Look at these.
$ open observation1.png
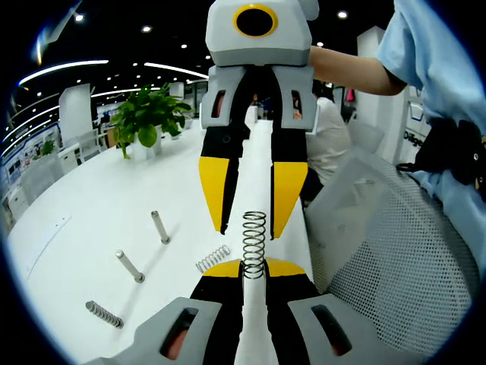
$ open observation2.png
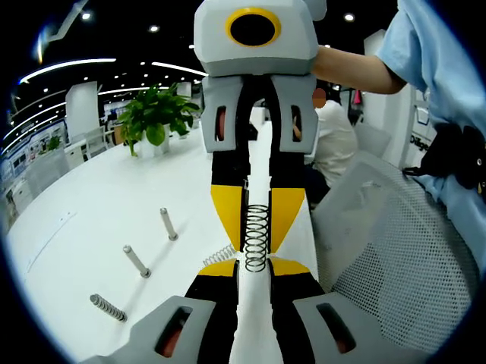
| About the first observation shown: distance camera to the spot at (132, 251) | 196mm. |
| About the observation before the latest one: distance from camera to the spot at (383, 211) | 158mm. |
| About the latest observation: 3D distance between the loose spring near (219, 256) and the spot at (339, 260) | 176mm. |
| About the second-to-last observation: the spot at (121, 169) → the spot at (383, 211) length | 751mm. |
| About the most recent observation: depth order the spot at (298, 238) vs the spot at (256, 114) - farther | The spot at (256, 114). |
